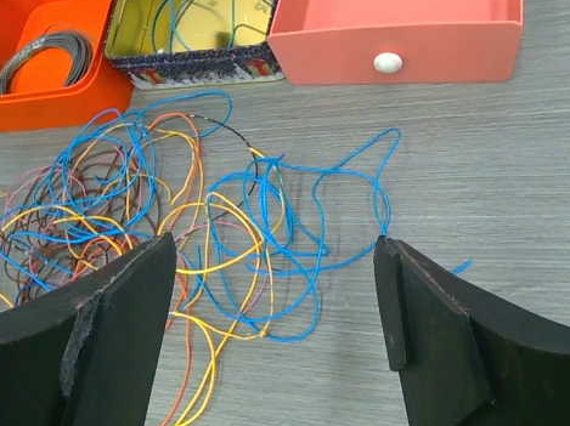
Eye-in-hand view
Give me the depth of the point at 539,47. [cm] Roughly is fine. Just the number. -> 37
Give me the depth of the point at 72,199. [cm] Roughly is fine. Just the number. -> 44
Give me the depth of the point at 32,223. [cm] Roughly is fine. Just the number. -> 45
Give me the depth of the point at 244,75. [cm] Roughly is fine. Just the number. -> 43
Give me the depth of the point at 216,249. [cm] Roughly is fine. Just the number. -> 39
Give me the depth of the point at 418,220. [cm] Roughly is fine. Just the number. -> 35
